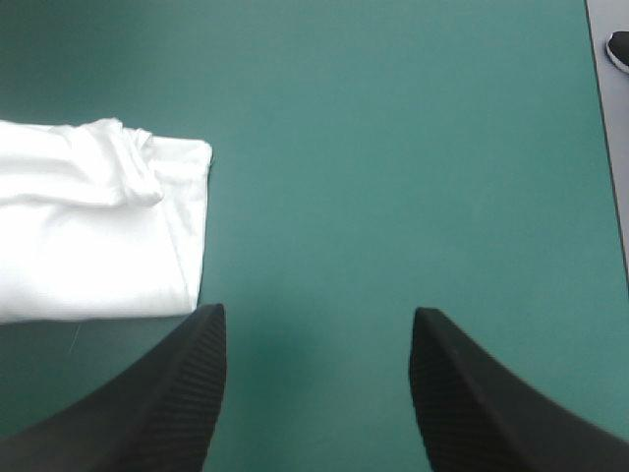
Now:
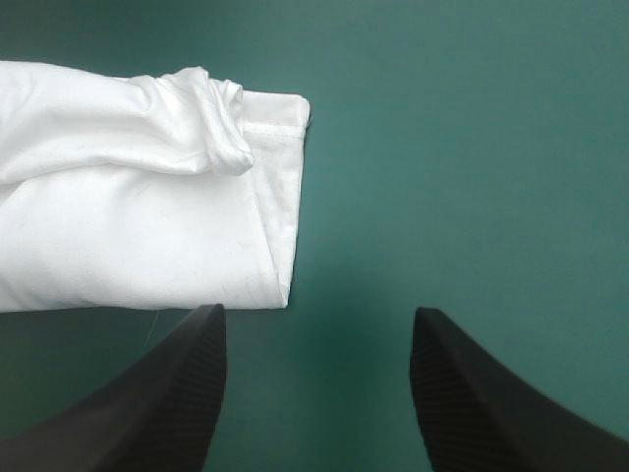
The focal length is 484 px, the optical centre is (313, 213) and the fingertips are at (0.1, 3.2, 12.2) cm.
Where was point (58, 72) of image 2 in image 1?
out of view
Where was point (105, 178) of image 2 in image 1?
[31, 212]
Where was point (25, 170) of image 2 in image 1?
out of view
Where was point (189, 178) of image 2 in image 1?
[106, 210]
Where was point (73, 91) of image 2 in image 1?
[2, 139]
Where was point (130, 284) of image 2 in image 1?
[56, 299]
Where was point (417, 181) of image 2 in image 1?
[302, 208]
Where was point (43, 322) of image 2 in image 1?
out of view
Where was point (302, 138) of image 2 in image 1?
[206, 175]
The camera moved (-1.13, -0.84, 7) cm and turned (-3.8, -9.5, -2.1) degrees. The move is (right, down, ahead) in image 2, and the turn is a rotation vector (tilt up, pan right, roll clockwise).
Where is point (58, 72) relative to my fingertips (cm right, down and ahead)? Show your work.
Same point in image 1: out of view, so can't triangulate
Depth by eye ≈ 27.0 cm
Right of the camera ≈ -14.0 cm
Down from the camera ≈ -7.8 cm
Offset = (right, down, depth) − fingertips = (-14.0, -7.8, 27.0) − (0.1, 3.2, 12.2) = (-14.1, -11.0, 14.8) cm
Between the fingers? no
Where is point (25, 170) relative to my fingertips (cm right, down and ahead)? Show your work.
Same point in image 1: out of view, so can't triangulate
Depth by eye ≈ 27.3 cm
Right of the camera ≈ -16.0 cm
Down from the camera ≈ -2.4 cm
Offset = (right, down, depth) − fingertips = (-16.0, -2.4, 27.3) − (0.1, 3.2, 12.2) = (-16.1, -5.6, 15.1) cm
Between the fingers? no
